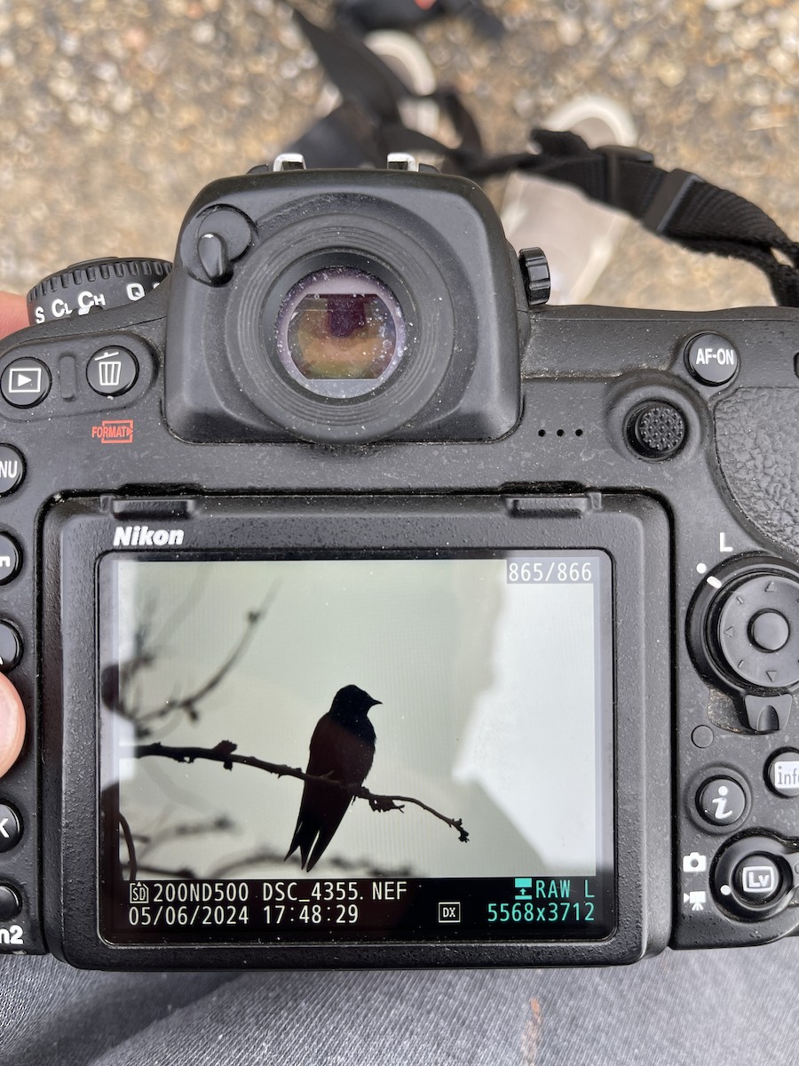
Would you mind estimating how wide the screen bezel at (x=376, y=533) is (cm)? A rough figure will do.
8 cm
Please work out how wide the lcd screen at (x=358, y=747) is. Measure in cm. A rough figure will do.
7 cm
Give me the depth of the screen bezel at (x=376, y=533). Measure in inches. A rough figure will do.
7 in
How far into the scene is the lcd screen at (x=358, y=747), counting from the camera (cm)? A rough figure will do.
19 cm
